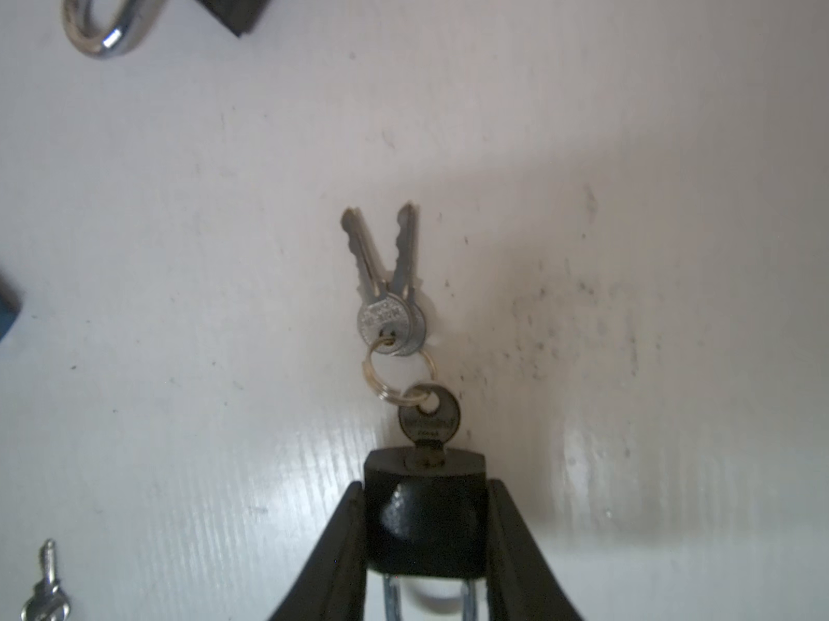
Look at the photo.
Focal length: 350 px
<question>What is the current distance between the fingertips and the small black padlock @ (423, 524)?</question>
<answer>Close to 0.7 centimeters.</answer>
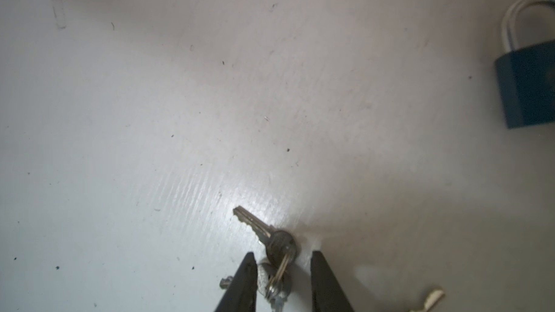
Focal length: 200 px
<question>What is the current distance between the fingertips and the small silver ringed keys @ (277, 246)?</question>
<answer>Close to 0.9 centimeters.</answer>
